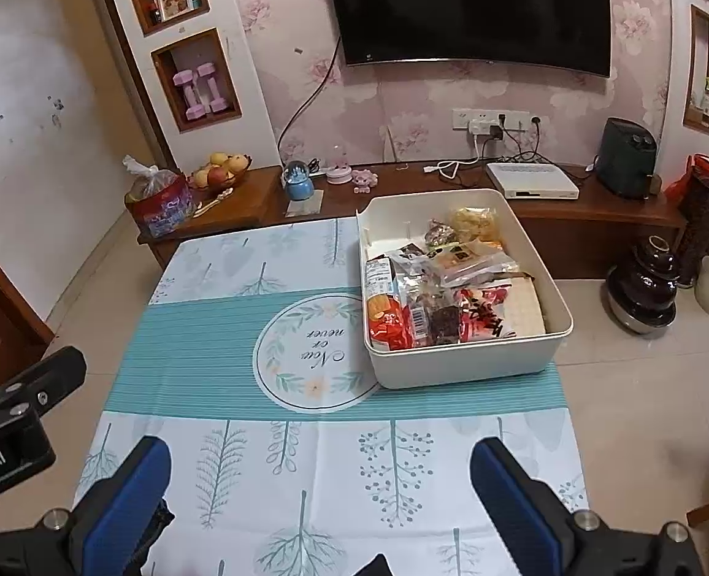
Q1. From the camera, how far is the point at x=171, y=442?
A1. 42.3 cm

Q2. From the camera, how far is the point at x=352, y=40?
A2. 115.4 cm

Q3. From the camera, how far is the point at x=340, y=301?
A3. 56.9 cm

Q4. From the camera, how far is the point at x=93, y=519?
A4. 5.8 cm

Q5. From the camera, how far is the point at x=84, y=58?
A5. 175.7 cm

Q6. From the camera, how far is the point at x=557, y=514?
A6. 6.8 cm

